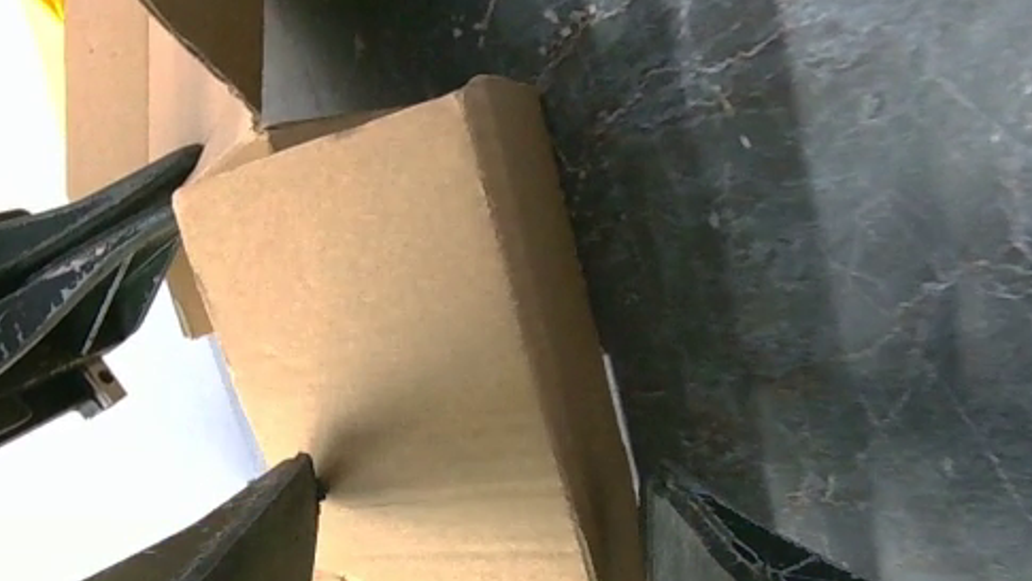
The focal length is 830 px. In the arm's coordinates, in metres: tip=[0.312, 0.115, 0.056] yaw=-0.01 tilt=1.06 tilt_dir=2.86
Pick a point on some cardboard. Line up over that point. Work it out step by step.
Cardboard: at (403, 320)
Going straight down, the gripper lands at: (474, 479)
Gap right in the image: about -0.012 m
Gap up in the image: about 0.029 m
Image right, in the arm's axes = (cos(yaw), sin(yaw)) = (cos(-0.01), sin(-0.01)) = (1.000, -0.010)
Image up, in the arm's axes = (-sin(yaw), cos(yaw)) = (0.010, 1.000)
Move = gap right * image right + gap up * image up = -0.012 * (1.000, -0.010) + 0.029 * (0.010, 1.000) = (-0.012, 0.029) m
Goal = tip + move = (0.312, 0.115) + (-0.012, 0.029) = (0.300, 0.144) m
Length of the move = sqrt((-0.012)^2 + 0.029^2) = 0.031 m
Lined up already (within 0.02 m)? 0.031 >= 0.02, so no
